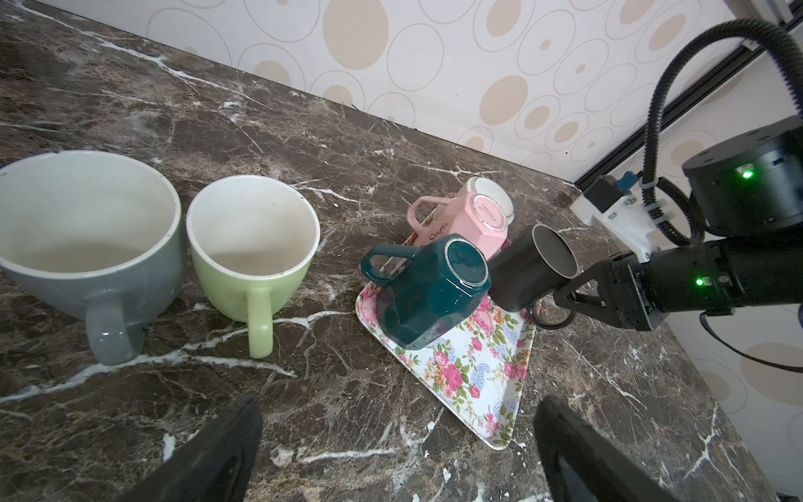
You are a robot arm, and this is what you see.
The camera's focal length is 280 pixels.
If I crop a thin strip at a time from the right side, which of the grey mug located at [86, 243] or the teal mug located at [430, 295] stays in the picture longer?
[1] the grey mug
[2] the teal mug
1
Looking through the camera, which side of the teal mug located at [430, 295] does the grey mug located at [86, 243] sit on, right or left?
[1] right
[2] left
2
